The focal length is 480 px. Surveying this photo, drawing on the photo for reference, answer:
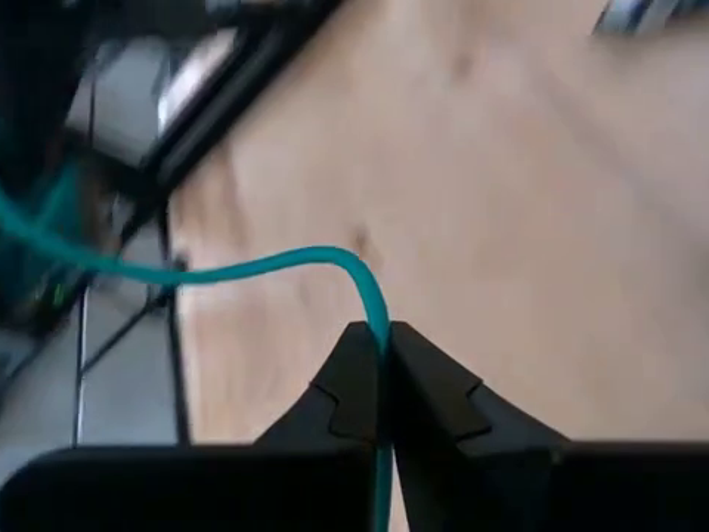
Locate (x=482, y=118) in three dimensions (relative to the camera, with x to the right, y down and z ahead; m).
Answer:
(0.068, -0.078, 0.256)

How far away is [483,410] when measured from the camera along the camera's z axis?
6.7 cm

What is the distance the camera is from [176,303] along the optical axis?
395mm

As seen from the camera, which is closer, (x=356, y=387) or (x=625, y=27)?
(x=356, y=387)

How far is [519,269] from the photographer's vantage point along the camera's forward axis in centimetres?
21.7

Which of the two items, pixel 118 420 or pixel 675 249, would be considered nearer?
pixel 675 249

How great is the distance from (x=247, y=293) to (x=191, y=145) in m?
0.18

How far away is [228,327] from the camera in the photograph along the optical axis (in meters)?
0.34

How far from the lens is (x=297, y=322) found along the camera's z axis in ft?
0.97

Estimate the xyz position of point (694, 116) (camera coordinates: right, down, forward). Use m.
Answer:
(0.133, -0.059, 0.191)

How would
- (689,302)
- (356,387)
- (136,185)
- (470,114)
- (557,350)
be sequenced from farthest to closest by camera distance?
(136,185) > (470,114) > (557,350) > (689,302) > (356,387)

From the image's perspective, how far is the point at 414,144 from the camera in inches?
11.09

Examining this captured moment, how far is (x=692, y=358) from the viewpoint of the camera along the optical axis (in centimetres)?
16.8

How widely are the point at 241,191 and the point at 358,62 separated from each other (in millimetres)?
135

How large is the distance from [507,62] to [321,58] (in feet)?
0.55

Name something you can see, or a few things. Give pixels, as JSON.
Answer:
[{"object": "green cord", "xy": [158, 272]}]

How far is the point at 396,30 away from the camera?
32.5 cm

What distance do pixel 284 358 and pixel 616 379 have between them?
18.1 cm
